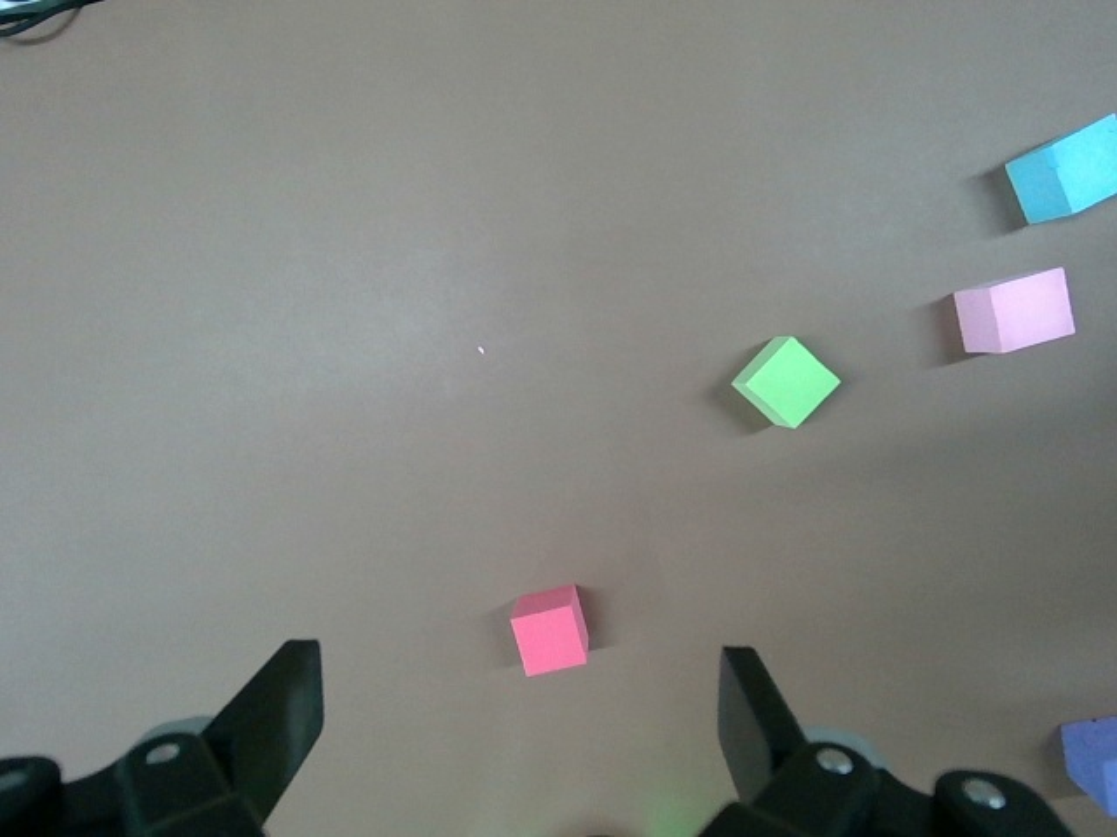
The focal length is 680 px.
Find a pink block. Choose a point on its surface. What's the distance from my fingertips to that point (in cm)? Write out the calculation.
Where the fingertips would meet: at (521, 681), depth ~ 16.4 cm
Pink block: at (1009, 314), depth ~ 58.1 cm
Ahead = object depth - fingertip depth = 58.1 - 16.4 = 41.7 cm
Right of the fingertips ~ 39.7 cm
Down from the fingertips ~ -15.9 cm
Total distance = sqrt(ahead**2 + right**2 + down**2) = sqrt(41.7**2 + 39.7**2 + (-15.9)**2) = 59.7 cm
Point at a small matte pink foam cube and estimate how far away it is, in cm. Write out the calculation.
Position in the image: (548, 623)
Opposite edges: (541, 593), (558, 668)
Size in the image = sqrt((558 - 541)**2 + (668 - 593)**2) = 77 px
Physical size ~ 7.3 cm
Depth = focal length * physical size / size in the image = 680 * 7.3 / 77 = 64.5 cm
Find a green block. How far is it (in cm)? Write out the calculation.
Position in the image: (786, 382)
Opposite edges: (758, 356), (814, 409)
Size in the image = sqrt((814 - 758)**2 + (409 - 356)**2) = 77 px
Physical size ~ 6.8 cm
Depth = focal length * physical size / size in the image = 680 * 6.8 / 77 = 60.1 cm
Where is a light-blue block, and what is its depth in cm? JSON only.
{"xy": [1069, 175], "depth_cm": 56.8}
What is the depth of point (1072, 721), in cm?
68.5
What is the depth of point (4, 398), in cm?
69.2
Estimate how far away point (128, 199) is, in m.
0.661
